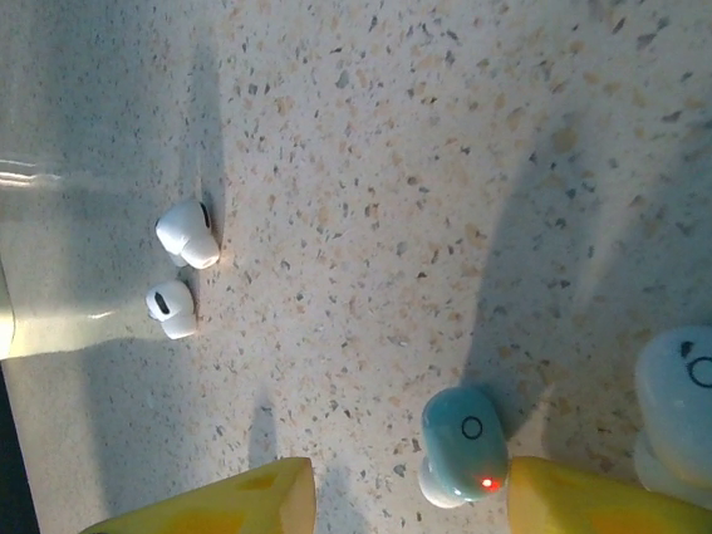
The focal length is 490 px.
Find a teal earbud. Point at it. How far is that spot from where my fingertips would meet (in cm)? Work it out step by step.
Where the fingertips would meet: at (410, 484), depth ≈ 9.3 cm
Teal earbud: at (463, 442), depth ≈ 9.1 cm
Forward = object depth - fingertip depth = 9.1 - 9.3 = -0.2 cm
Right of the fingertips ≈ 1.0 cm
Down from the fingertips ≈ -0.9 cm
Total distance = sqrt(forward^2 + right^2 + down^2) = sqrt((-0.2)^2 + 1.0^2 + (-0.9)^2) = 1.4 cm
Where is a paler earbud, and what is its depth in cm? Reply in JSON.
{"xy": [703, 411], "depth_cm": 6.6}
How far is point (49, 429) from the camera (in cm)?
42.3
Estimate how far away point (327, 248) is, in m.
0.129
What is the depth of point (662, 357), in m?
0.071
